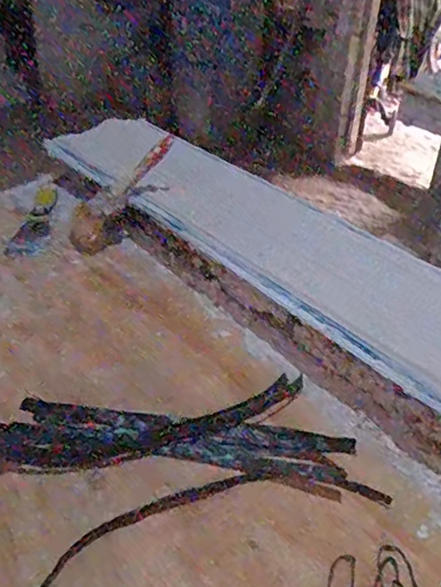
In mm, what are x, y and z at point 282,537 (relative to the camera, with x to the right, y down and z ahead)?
(49, 195, 427)

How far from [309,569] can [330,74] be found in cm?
242.7

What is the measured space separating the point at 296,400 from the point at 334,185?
2.154 m

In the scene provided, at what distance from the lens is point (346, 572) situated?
404mm

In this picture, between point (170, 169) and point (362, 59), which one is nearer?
point (170, 169)

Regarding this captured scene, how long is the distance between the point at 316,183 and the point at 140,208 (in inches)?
76.60

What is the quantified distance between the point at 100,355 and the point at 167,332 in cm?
8.2

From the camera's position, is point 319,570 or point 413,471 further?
point 413,471

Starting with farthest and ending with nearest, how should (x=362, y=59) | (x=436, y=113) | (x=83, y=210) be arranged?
1. (x=362, y=59)
2. (x=436, y=113)
3. (x=83, y=210)

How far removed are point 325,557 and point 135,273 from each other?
0.412m

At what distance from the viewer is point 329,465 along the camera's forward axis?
474mm

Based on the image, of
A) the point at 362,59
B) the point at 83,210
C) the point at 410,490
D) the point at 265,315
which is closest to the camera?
the point at 410,490

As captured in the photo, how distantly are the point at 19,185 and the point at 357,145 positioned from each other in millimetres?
2153

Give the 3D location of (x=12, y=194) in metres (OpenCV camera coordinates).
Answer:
(-0.308, -0.146, 0.800)

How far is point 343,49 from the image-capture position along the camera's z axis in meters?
2.379

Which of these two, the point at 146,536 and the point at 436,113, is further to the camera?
the point at 436,113

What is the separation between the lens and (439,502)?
0.453 m

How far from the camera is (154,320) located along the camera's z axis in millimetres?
629

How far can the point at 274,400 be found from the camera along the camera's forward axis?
0.528 meters

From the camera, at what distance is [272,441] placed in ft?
1.615

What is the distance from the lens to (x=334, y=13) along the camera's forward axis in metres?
2.311

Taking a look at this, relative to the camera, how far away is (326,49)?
7.921ft

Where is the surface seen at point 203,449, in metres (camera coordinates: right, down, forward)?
(-0.015, 0.139, 0.481)
